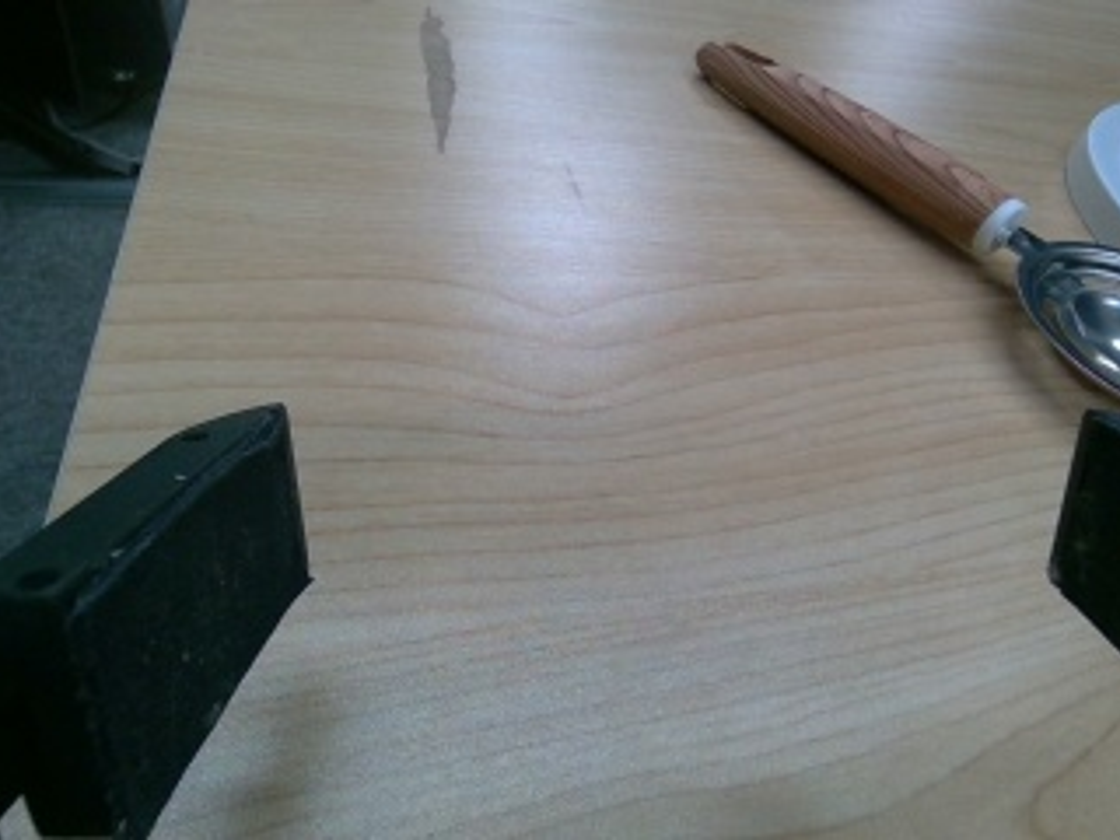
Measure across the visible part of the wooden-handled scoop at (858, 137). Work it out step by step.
Actual size ≈ 1.9 cm
Edge pixels: (839, 170), (874, 113)
Apparent size = √((874 - 839)² + (170 - 113)²) = 67 px
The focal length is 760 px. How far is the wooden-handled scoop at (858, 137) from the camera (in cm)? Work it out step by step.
Depth = focal length × actual size / apparent size = 760 × 1.9 / 67 = 21.6 cm
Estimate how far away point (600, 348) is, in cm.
16.7
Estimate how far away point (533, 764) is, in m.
0.109
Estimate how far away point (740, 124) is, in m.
0.249
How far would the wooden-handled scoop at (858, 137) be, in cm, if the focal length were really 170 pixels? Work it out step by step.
Depth = focal length × actual size / apparent size = 170 × 1.9 / 67 = 4.8 cm
